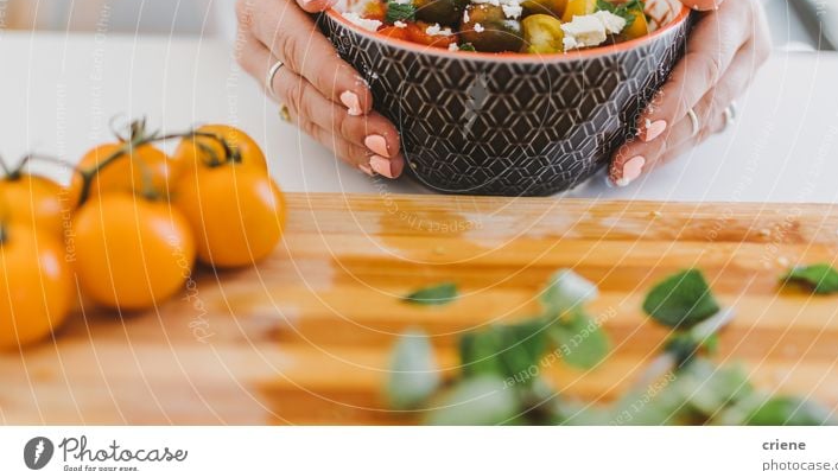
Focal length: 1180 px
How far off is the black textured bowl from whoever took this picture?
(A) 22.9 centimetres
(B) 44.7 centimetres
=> B
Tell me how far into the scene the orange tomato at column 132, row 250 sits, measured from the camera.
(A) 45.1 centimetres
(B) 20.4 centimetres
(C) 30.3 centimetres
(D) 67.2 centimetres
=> A
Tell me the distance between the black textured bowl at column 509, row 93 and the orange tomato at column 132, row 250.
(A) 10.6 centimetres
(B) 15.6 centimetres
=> B
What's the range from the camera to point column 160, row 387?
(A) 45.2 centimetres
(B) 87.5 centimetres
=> A
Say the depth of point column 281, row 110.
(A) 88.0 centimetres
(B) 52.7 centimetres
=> B
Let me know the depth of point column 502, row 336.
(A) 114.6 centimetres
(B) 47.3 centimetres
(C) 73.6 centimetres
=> B
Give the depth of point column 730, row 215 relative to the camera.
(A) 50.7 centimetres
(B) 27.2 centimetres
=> A
